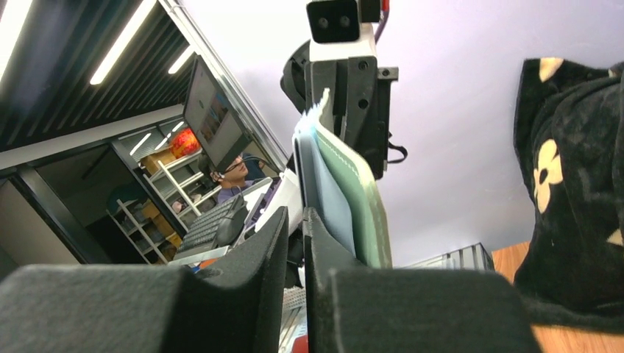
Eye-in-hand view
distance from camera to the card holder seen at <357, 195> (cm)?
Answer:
I'd estimate 12.5 cm.
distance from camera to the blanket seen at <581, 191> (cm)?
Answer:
I'd estimate 41.4 cm.
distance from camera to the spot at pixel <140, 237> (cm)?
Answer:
I'd estimate 438.4 cm.
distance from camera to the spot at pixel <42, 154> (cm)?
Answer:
I'd estimate 345.8 cm.
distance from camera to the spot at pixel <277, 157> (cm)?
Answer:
I'd estimate 80.3 cm.
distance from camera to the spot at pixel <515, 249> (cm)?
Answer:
I'd estimate 63.4 cm.
